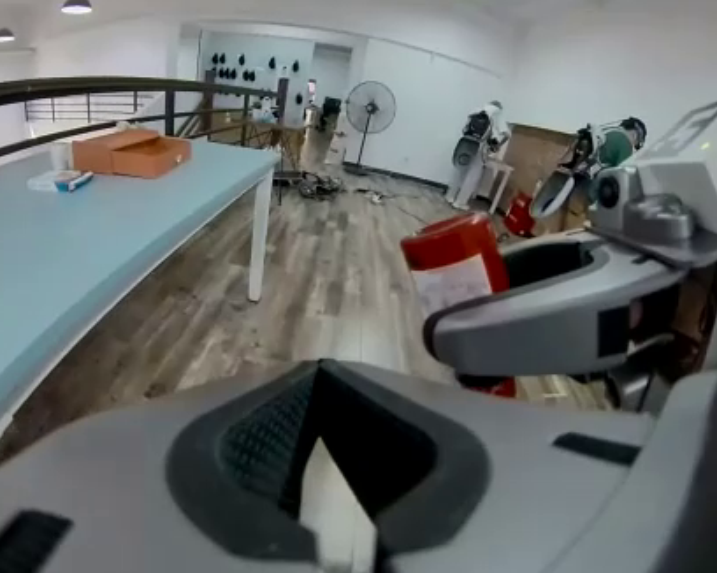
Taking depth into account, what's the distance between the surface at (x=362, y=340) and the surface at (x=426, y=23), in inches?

180.0 in

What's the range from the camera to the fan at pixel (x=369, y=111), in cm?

357.9 cm

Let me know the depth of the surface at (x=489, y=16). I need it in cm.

270.8 cm

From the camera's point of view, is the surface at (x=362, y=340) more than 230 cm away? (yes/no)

no

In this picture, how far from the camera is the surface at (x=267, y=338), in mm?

1171 mm

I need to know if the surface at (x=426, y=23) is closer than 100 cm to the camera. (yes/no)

no

